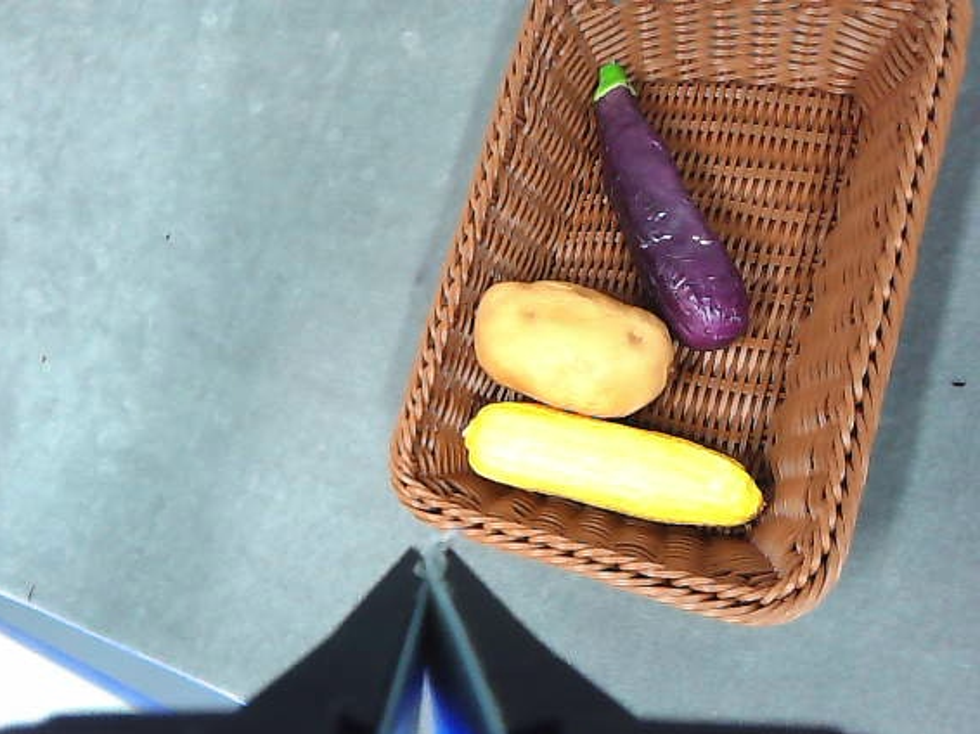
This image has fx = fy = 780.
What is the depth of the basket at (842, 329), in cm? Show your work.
True span ≈ 18.8 cm
Opposite edges: (461, 218), (901, 323)
Apparent span = √((901 − 461)² + (323 − 218)²) = 452 px
Distance from the camera = focal length × true span / apparent span = 780 × 18.8 / 452 = 32.4 cm
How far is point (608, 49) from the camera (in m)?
0.403
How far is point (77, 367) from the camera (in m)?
0.522
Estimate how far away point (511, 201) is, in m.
0.381
